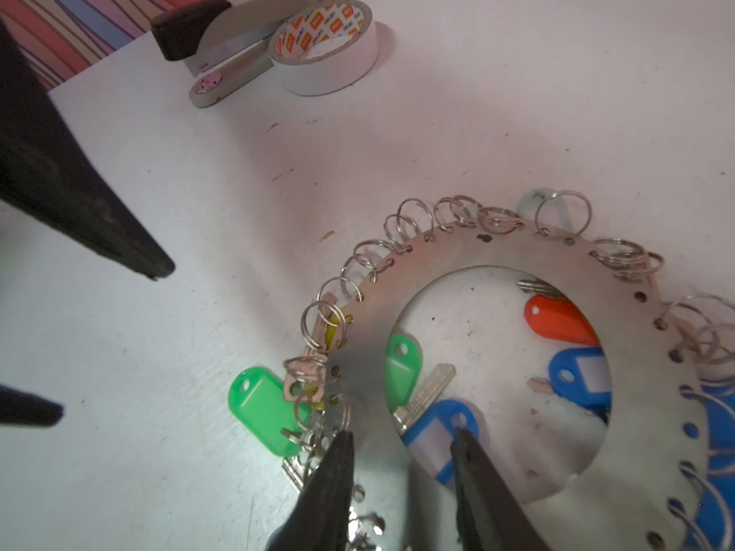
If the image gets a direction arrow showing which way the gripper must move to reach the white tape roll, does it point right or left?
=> Left.
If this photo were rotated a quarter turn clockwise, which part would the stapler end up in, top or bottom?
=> Top.
